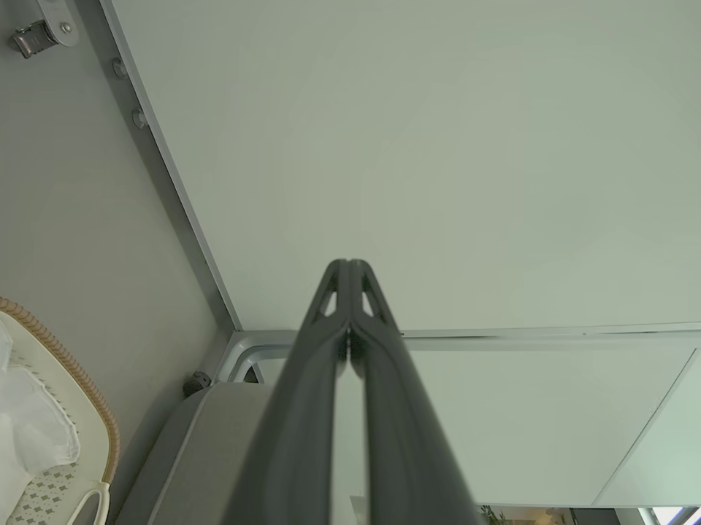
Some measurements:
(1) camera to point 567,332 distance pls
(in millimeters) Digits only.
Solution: 863
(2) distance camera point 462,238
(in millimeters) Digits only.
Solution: 722
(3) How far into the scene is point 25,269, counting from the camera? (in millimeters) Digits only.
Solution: 460
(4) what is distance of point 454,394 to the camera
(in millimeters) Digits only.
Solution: 1044
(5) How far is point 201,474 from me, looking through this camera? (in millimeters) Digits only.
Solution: 578
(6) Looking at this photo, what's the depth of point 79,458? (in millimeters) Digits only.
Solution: 418
